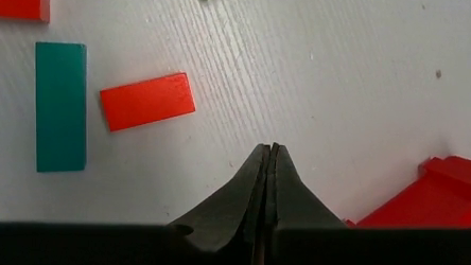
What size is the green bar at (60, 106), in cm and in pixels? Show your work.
Physical size ≈ 7.4 cm
Edge pixels: (60, 43), (60, 171)
Apparent size = 171 - 43 = 128 px
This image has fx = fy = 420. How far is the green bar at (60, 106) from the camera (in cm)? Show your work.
Depth = focal length * physical size / apparent size = 420 * 7.4 / 128 = 24.3 cm
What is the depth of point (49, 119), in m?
0.24
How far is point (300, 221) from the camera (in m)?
0.08
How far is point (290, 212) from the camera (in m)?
0.09
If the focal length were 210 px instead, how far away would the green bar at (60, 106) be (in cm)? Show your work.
Depth = focal length * physical size / apparent size = 210 * 7.4 / 128 = 12.1 cm
